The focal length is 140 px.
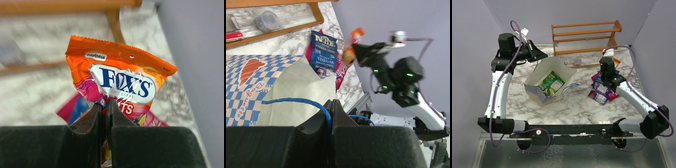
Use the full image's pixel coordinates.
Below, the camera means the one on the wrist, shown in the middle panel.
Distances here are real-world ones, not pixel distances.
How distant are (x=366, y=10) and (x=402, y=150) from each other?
88.3cm

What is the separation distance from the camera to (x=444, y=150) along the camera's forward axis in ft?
2.833

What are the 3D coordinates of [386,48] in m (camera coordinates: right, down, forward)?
(0.138, -0.108, 0.399)

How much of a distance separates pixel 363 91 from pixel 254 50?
0.713 metres

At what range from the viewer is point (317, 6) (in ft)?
2.198

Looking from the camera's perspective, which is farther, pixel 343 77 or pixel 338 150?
pixel 343 77

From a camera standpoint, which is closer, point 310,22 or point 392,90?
point 392,90

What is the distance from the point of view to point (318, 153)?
0.191 ft

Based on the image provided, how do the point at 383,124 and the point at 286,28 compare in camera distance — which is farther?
the point at 383,124

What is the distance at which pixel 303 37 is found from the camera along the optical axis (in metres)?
0.622

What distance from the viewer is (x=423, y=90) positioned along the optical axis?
0.777 metres

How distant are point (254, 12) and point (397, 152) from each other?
0.604 metres

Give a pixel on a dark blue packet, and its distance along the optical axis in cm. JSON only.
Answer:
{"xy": [322, 47], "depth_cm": 63.8}

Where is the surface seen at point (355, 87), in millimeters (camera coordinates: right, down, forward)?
(108, 12, 890)

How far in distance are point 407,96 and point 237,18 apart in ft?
1.910

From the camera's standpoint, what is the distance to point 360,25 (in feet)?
2.721

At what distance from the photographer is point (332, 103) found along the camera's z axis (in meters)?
0.131

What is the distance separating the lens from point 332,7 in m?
0.834
